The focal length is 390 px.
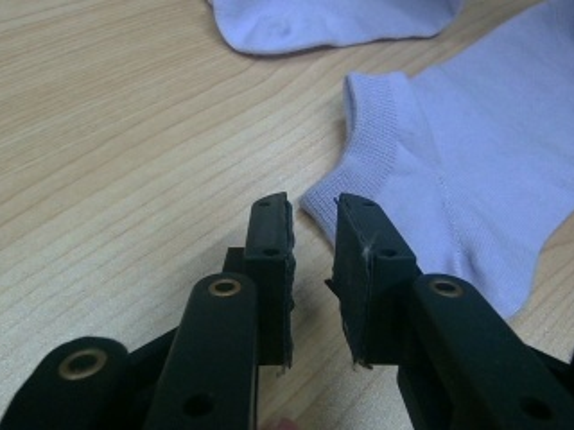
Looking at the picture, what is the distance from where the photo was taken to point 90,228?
0.12 meters

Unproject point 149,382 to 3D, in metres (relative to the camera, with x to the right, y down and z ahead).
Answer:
(-0.023, 0.028, 0.064)

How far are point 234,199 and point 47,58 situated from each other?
106 millimetres

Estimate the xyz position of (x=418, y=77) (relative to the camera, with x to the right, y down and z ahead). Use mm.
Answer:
(57, -59, 170)

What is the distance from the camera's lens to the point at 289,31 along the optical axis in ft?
0.57

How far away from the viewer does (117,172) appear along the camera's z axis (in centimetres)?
13.6

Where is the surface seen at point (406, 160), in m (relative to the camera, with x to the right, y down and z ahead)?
(0.043, -0.020, 0.143)

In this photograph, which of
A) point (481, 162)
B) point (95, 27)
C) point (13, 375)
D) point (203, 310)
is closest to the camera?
point (203, 310)

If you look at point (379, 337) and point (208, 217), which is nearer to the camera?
point (379, 337)

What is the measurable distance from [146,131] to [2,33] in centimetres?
8.8

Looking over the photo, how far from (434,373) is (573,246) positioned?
107 mm

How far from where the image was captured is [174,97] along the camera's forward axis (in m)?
0.16

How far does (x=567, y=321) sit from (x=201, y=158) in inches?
5.23

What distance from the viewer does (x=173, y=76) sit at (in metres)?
0.16

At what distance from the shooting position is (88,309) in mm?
111

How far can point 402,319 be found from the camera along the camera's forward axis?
7.6 cm

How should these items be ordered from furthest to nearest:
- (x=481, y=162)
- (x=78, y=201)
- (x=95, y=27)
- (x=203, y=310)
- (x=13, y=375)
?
(x=95, y=27) > (x=481, y=162) > (x=78, y=201) > (x=13, y=375) > (x=203, y=310)

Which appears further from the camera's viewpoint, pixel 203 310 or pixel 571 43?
pixel 571 43

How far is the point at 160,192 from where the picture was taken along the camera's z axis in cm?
13.3

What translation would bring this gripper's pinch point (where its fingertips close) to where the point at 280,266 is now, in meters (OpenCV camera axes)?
(-0.008, 0.002, -0.039)

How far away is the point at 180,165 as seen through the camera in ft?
0.46

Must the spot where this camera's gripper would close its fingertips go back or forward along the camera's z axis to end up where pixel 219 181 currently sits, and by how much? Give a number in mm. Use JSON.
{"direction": "forward", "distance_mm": 24}

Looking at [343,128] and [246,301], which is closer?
[246,301]

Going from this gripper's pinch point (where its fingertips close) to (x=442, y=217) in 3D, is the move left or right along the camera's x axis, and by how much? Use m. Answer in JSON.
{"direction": "right", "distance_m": 0.047}

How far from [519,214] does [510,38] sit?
101 mm

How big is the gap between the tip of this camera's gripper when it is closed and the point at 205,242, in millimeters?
35

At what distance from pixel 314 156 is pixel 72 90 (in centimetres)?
10.0
